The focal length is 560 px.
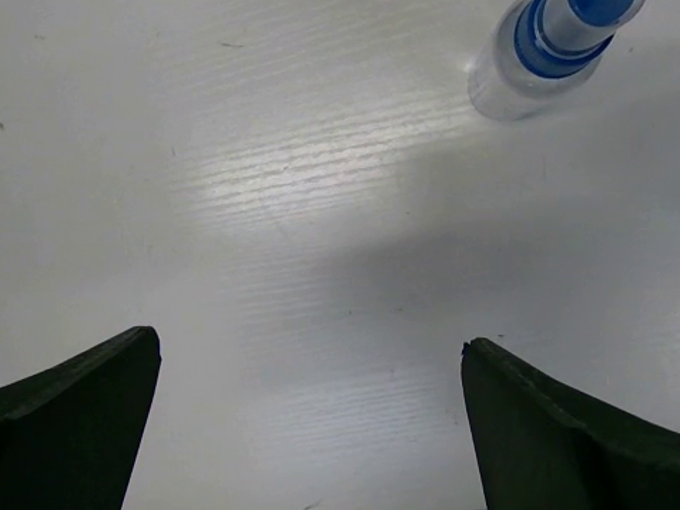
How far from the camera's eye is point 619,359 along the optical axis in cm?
25.3

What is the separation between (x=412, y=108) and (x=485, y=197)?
0.166 ft

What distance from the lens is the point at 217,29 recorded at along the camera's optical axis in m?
0.256

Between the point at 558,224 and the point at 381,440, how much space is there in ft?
0.435

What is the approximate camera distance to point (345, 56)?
0.821ft

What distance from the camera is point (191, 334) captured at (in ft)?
0.916

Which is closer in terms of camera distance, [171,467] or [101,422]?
[101,422]

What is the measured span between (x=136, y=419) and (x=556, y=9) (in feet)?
0.443

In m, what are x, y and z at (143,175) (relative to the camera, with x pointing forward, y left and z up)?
(0.271, 0.095, 0.038)

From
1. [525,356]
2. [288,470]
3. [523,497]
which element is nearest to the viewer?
[523,497]

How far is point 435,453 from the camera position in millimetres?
271

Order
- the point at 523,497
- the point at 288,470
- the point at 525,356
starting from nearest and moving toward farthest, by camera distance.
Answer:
the point at 523,497, the point at 525,356, the point at 288,470

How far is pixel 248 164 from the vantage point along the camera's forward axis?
10.35 inches

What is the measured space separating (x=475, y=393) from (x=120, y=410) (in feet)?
0.273

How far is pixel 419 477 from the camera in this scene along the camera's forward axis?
0.274 meters

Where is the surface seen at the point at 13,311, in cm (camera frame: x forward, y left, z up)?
(29.1, 17.4, -3.0)

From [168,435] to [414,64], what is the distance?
22.0 centimetres

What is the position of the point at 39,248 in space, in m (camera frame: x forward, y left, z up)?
(0.284, 0.155, 0.003)

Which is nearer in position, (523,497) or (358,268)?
(523,497)

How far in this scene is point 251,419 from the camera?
0.282 m

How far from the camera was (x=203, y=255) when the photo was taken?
10.73 inches

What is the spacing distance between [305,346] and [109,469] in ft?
0.522

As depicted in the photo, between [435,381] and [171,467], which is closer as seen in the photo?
[435,381]
